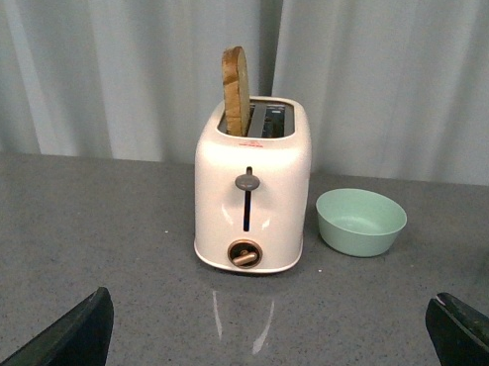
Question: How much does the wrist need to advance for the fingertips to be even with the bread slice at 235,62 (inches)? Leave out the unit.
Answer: 15

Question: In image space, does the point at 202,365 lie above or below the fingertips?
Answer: below

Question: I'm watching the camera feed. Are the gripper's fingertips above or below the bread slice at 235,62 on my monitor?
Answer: below

